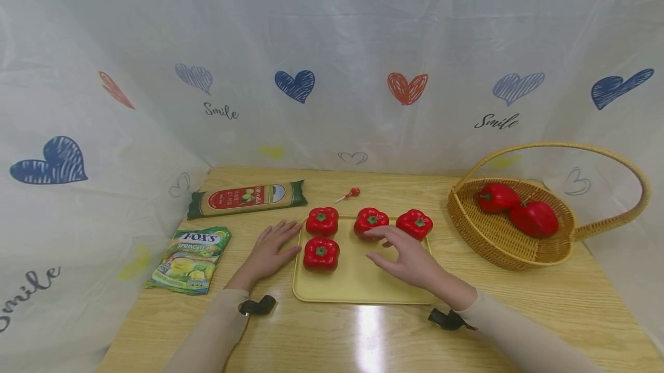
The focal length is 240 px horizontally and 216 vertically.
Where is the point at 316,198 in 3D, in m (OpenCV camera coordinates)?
(-0.049, 0.036, 0.667)

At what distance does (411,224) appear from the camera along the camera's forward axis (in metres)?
0.517

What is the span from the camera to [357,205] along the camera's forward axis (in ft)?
2.152

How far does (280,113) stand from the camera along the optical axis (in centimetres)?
53.6

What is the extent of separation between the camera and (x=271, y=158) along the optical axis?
69.8 cm

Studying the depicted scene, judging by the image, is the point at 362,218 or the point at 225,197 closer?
the point at 362,218

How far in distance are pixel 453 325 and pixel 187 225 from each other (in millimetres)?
623

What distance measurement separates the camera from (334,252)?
482mm

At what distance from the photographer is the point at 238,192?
0.647 metres

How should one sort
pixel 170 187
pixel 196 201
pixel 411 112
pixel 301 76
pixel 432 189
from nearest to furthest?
pixel 301 76, pixel 411 112, pixel 170 187, pixel 196 201, pixel 432 189

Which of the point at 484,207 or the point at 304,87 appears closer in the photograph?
the point at 304,87

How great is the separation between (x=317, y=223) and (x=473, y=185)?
417mm

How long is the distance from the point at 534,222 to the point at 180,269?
31.47 inches

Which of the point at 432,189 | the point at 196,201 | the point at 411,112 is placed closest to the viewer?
the point at 411,112

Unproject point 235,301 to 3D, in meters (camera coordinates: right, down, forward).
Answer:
(-0.172, 0.222, 0.419)

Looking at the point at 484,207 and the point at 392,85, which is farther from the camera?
the point at 484,207

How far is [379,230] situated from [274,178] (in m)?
0.384

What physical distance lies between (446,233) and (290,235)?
1.265 feet

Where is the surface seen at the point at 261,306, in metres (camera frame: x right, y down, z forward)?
(-0.139, 0.255, 0.461)

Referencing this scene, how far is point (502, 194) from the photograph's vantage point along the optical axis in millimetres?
590

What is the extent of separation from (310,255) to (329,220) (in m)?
0.092

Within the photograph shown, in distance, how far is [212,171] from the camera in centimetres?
72.8

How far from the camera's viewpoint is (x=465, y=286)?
386 millimetres
